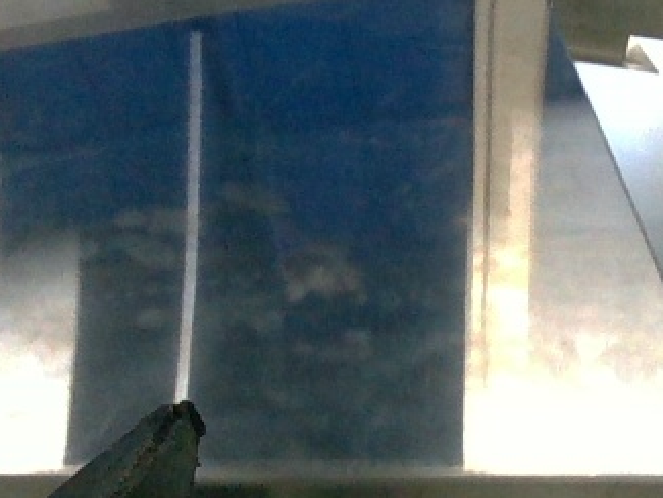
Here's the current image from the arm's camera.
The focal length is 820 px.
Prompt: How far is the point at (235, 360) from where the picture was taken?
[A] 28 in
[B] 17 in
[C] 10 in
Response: [C] 10 in

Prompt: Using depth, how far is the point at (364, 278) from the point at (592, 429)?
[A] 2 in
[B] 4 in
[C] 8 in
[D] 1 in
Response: [B] 4 in

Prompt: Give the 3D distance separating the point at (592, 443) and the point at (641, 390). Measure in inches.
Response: 1 in

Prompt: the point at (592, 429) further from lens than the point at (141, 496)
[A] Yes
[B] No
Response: [A] Yes

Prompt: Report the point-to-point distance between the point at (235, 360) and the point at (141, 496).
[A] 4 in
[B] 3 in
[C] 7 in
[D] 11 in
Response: [C] 7 in

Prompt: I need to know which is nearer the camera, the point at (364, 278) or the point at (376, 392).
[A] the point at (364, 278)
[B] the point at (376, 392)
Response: [B] the point at (376, 392)

